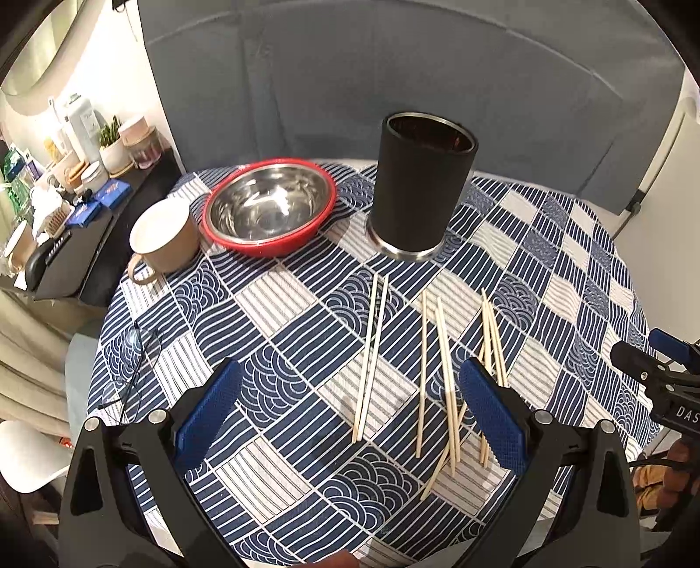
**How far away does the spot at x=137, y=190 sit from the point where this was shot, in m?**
0.336

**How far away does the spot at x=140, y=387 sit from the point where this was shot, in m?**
0.234

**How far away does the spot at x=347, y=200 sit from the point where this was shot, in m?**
0.410

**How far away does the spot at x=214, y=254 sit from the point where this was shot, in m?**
0.339

